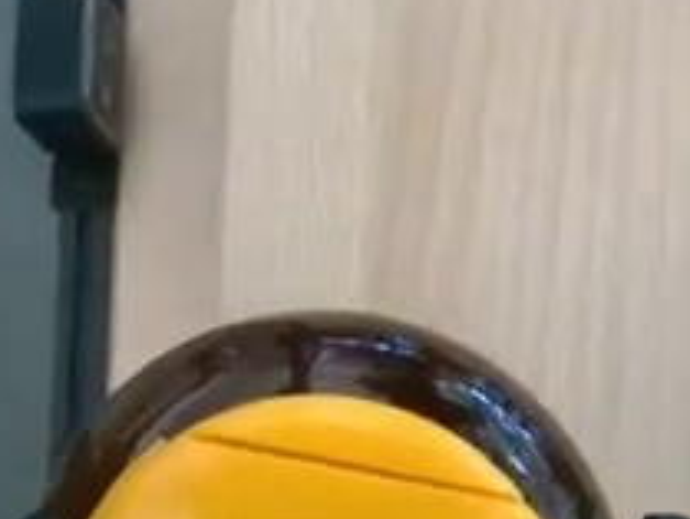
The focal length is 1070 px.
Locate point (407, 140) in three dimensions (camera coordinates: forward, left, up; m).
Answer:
(0.236, -0.013, 0.025)

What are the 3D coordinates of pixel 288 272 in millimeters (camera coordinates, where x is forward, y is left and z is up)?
(229, 12, -3)

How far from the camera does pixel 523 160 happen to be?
9.28 inches

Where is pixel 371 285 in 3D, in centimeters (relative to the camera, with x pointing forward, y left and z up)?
(22.9, -0.5, -0.6)

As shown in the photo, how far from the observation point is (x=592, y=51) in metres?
0.24

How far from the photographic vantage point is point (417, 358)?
0.341 feet

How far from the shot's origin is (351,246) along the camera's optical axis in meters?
0.23

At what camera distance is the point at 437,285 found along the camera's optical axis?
23.0 cm

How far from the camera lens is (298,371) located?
0.331ft

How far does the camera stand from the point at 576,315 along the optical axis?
0.751 feet

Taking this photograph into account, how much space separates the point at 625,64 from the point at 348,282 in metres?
0.08

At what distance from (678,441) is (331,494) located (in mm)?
158

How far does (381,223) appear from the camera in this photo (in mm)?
232

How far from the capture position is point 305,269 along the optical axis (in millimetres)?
229
